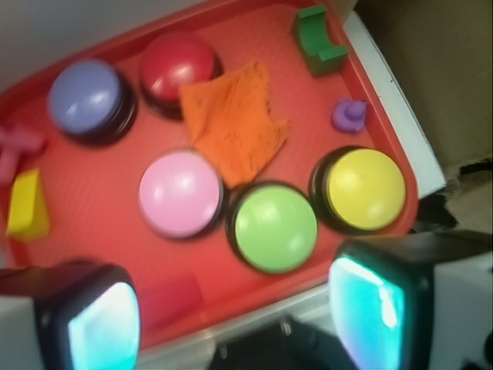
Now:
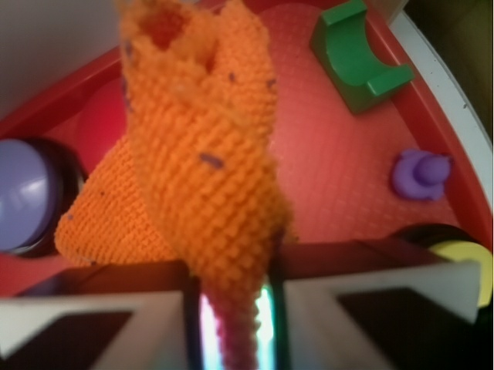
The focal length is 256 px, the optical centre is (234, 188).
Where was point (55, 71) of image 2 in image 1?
[123, 26]
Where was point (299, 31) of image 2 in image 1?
[285, 22]
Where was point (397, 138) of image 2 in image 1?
[340, 95]
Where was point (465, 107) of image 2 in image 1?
[392, 81]
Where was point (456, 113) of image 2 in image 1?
[383, 84]
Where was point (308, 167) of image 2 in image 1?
[280, 106]
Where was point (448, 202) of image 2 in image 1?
[370, 138]
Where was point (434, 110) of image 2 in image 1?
[362, 76]
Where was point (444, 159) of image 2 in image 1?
[363, 103]
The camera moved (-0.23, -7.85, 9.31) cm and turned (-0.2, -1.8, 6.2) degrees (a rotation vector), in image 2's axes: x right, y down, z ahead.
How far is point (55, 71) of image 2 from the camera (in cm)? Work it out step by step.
Match in image 1: (123, 26)
Lens distortion: too large to triangulate
Depth by eye ≈ 16.8 cm
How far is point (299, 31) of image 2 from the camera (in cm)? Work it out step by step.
Match in image 1: (285, 22)
Lens distortion: too large to triangulate
Depth by eye ≈ 18.1 cm
